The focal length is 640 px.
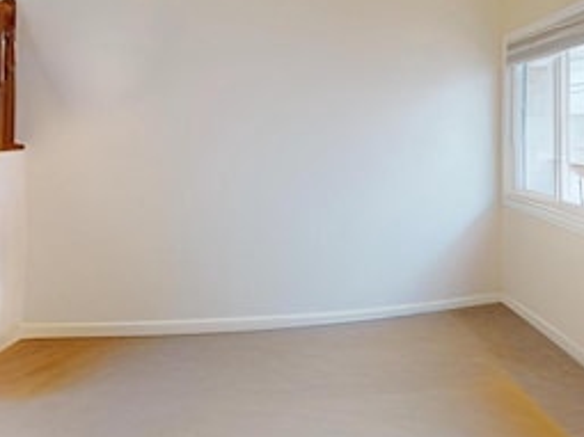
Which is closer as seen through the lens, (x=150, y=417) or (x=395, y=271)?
(x=150, y=417)

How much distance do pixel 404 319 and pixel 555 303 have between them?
1.11m

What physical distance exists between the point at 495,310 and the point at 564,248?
1.05 meters

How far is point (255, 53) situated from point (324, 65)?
1.45 feet

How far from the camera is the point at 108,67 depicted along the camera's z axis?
4285 millimetres

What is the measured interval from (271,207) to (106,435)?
1.80m

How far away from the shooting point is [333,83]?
427 centimetres

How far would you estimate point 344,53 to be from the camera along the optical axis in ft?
13.9

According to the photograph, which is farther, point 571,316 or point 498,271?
point 498,271

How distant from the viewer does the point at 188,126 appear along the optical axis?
430cm

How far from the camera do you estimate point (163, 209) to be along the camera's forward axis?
437 cm

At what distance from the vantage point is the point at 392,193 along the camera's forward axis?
4353 mm

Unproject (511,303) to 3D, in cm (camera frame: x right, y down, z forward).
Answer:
(155, 60, 432)

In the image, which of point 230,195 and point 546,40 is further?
point 230,195

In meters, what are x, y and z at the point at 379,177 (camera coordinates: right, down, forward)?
(0.61, -0.28, 4.34)

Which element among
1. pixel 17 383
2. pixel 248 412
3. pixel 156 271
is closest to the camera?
pixel 248 412

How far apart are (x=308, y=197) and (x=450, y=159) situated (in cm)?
102

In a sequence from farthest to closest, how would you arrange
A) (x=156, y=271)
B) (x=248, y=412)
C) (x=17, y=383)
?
(x=156, y=271) > (x=17, y=383) > (x=248, y=412)

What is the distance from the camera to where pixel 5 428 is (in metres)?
3.14

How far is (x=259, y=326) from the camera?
4407 mm

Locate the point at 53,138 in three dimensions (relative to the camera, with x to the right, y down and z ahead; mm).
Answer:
(-1400, -508, 4352)

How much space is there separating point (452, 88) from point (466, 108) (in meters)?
0.18

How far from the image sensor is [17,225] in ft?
14.3
